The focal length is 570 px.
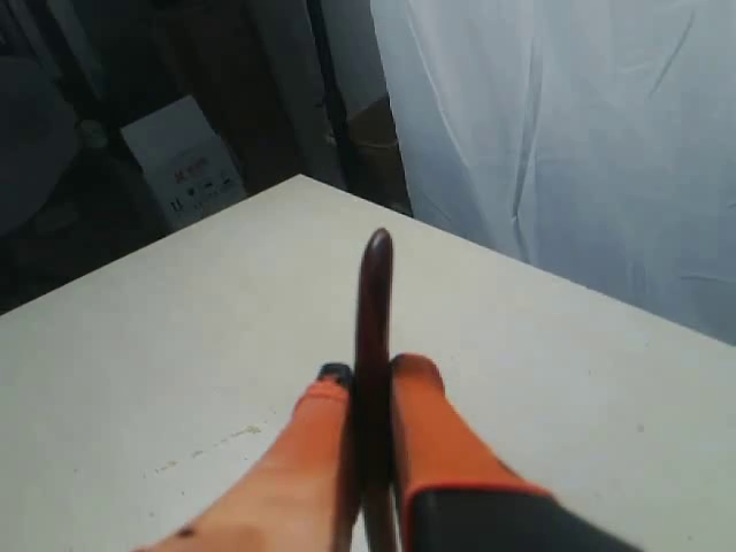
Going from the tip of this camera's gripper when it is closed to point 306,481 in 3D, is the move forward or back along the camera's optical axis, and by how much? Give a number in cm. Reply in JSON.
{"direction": "back", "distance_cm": 4.6}

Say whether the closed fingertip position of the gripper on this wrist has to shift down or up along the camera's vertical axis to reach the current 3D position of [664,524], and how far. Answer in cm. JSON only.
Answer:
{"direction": "down", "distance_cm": 9.2}

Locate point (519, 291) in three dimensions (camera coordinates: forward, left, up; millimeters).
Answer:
(440, -118, -30)

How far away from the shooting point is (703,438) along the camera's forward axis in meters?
0.295

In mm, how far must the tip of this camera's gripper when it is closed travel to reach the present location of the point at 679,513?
222

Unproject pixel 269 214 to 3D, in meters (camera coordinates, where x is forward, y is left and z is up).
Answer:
(0.701, 0.120, 0.048)

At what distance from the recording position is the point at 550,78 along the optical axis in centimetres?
52.5

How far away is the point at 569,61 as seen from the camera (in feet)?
1.642

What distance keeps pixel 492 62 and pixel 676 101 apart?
0.186 metres

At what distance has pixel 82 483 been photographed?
38.2 centimetres

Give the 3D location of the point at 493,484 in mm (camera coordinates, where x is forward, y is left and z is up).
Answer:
(73, -16, -30)

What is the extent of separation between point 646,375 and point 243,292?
0.355m

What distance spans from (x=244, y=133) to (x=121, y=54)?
0.565 m

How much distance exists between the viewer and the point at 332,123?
2.654 ft

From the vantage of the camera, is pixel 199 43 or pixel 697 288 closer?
pixel 697 288

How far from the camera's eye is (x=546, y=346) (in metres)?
0.381

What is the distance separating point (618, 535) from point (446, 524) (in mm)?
248

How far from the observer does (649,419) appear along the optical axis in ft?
1.027

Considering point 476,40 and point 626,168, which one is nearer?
point 626,168

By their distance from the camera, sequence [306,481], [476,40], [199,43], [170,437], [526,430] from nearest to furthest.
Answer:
[306,481] < [526,430] < [170,437] < [476,40] < [199,43]

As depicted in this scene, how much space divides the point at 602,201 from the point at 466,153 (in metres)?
0.167

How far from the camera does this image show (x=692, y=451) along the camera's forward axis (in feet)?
0.954

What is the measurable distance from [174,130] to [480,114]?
0.983 meters

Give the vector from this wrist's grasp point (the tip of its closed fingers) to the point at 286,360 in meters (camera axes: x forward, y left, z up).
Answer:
(0.319, 0.063, -0.050)

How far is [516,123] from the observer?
57.9 cm

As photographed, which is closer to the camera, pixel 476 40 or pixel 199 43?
pixel 476 40

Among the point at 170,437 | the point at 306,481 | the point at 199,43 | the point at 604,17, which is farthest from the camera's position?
the point at 199,43
